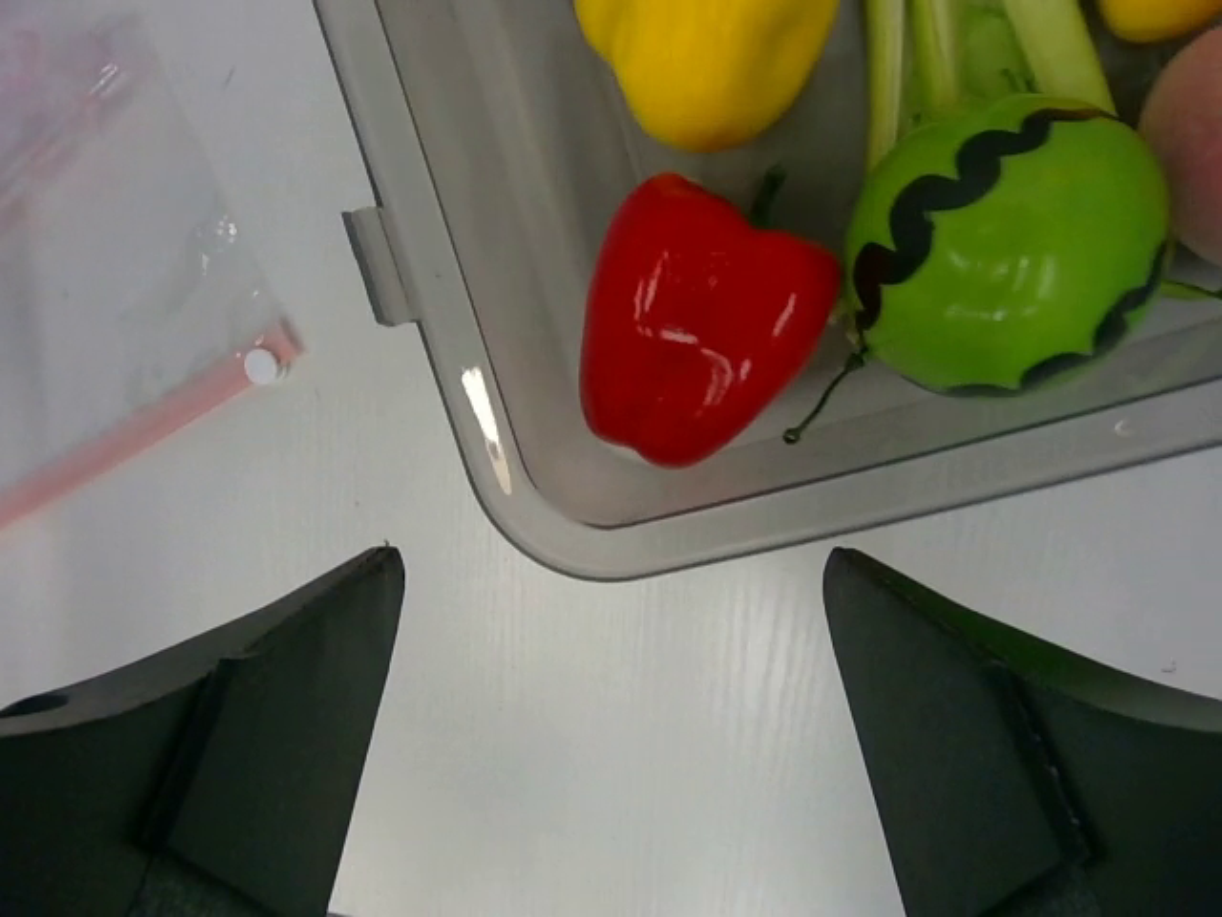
Operator: If the photo were rotated 180 degrees, would the yellow pepper at (707, 58) be to the left or right of the green striped fruit at (1003, 239)?
A: right
B: left
Robot: A
Operator: Camera's view: is rightward or leftward the way to push the green striped fruit at (1003, 239) so it ends up touching the red pepper at (697, 316)?
A: leftward
B: rightward
Robot: A
Operator: If this photo were flipped upside down, would the red pepper at (697, 316) appear below the yellow pepper at (707, 58)?
A: no
B: yes
Robot: A
Operator: Trimming the image upward from its lower edge, which of the green striped fruit at (1003, 239) or the yellow pepper at (707, 58) is the last to be trimmed off?
A: the green striped fruit
B: the yellow pepper
Robot: B
